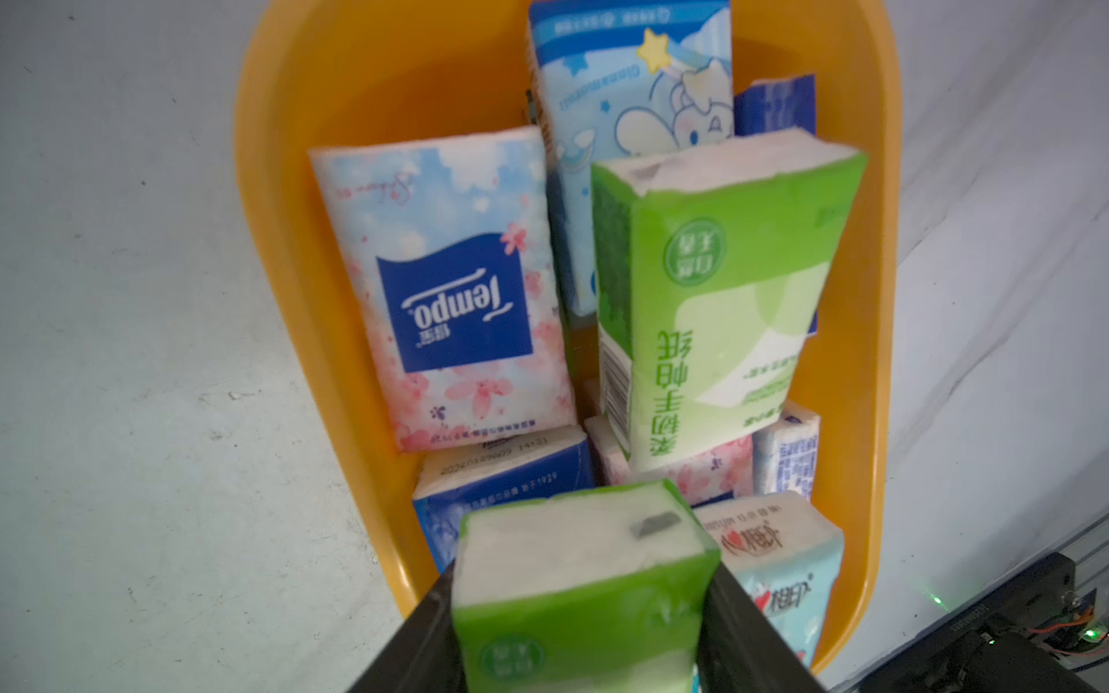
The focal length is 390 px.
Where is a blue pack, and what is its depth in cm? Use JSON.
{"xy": [533, 465], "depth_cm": 10.5}
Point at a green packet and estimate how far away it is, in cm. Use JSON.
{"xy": [718, 222], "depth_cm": 6.9}
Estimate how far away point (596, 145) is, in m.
0.091
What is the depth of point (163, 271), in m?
0.124
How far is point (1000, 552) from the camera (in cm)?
29.2
